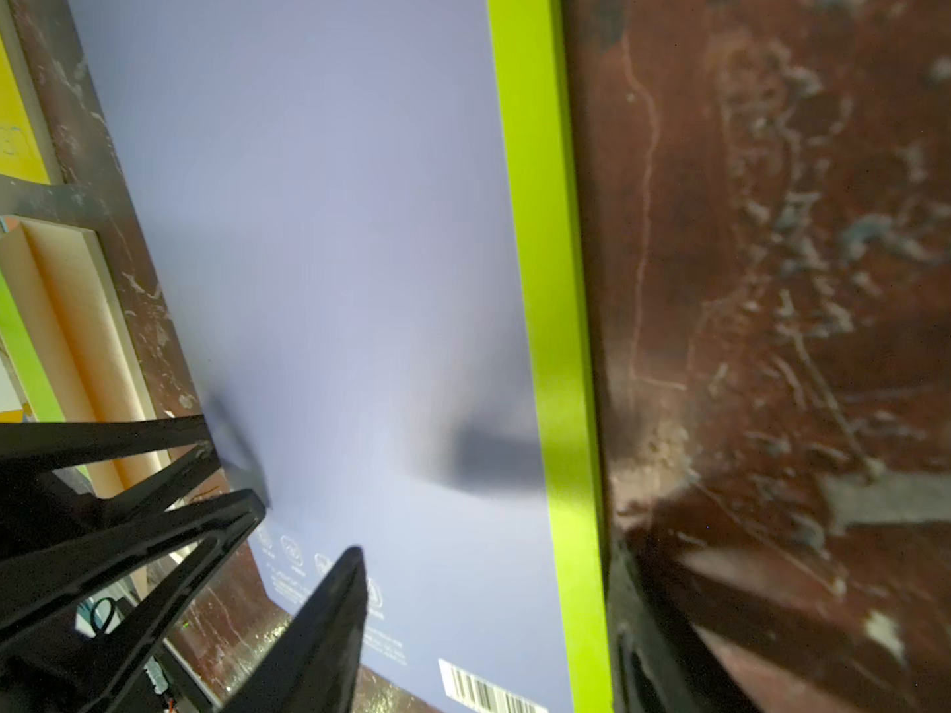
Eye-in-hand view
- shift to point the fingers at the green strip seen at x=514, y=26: Right by 0.2 inches / up by 3.7 inches
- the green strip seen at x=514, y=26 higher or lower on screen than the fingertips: Higher
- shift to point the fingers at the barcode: Left by 0.2 inches / down by 2.6 inches
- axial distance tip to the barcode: 0.4 inches
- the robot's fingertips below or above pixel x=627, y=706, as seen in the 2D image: Above
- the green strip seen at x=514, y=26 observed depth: 2.8 inches
